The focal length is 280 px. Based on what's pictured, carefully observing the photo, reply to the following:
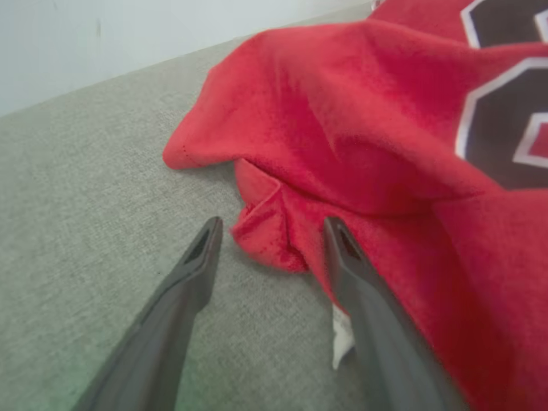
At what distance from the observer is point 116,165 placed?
0.137 m

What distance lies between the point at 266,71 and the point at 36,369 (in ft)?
0.467

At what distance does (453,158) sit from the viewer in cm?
8.3

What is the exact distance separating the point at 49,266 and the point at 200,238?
0.059 metres

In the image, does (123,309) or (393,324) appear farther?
(123,309)

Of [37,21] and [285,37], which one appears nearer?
[285,37]

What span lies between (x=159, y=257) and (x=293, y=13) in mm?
530

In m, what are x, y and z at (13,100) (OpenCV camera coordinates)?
(-0.309, -0.125, 0.314)

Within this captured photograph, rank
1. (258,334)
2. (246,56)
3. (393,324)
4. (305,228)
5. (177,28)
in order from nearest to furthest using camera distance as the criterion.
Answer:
(393,324) → (258,334) → (305,228) → (246,56) → (177,28)

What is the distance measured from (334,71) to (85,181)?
0.121 meters

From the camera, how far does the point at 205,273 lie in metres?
0.084

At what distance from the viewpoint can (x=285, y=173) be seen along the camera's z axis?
118 mm

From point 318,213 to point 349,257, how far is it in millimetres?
30

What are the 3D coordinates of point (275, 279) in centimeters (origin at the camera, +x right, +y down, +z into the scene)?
(0.1, 2.8, 10.1)

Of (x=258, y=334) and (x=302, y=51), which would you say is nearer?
(x=258, y=334)

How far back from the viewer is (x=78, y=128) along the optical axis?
160mm

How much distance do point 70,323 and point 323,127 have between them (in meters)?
0.112

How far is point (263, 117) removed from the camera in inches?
5.07

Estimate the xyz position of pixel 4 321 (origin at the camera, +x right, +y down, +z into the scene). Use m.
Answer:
(-0.089, 0.038, 0.084)

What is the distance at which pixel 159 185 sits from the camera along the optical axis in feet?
0.422

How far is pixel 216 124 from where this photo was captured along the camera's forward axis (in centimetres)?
13.4

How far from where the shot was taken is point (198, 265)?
3.23 inches

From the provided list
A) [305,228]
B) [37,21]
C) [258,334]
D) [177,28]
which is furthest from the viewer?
[177,28]
